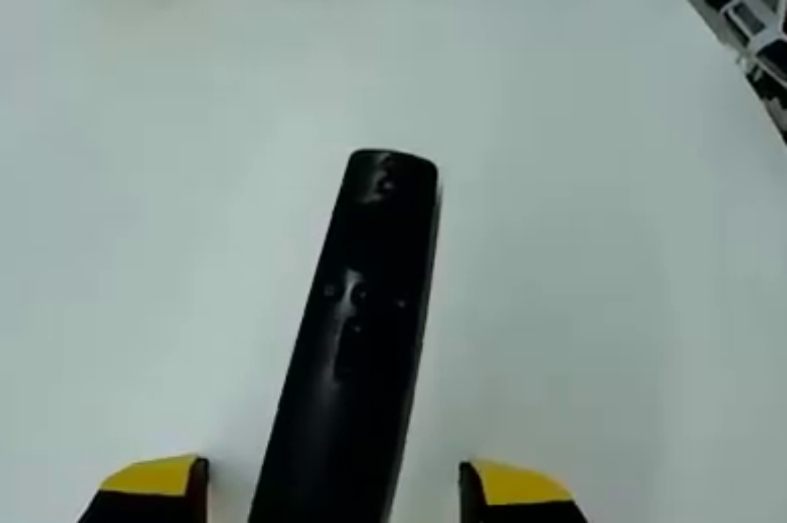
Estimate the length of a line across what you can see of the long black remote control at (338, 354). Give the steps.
True size: about 4.0 cm
Edges: (297, 343), (415, 375)
Size in the image = sqrt((415 - 297)^2 + (375 - 343)^2) = 122 px
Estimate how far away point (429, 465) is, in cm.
12.4
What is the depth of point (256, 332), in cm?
14.7
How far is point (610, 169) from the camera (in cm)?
18.9
